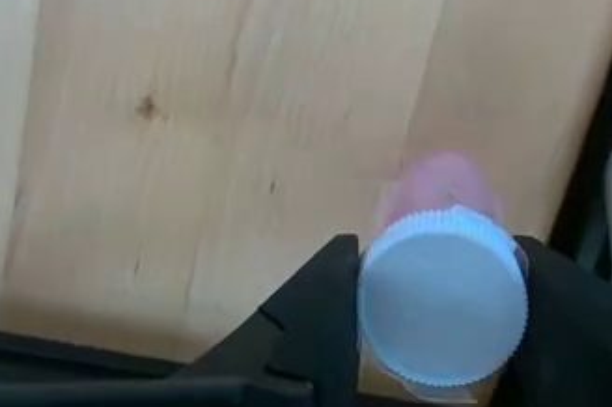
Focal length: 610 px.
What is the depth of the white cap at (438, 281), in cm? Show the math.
True size ≈ 2.7 cm
Endpoints: (428, 211), (455, 386)
Apparent size = sqrt((455 - 428)^2 + (386 - 211)^2) = 177 px
Distance = focal length * true size / apparent size = 610 * 2.7 / 177 = 9.3 cm
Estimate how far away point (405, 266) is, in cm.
9.0
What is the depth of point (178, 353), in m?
0.17
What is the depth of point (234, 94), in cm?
15.4
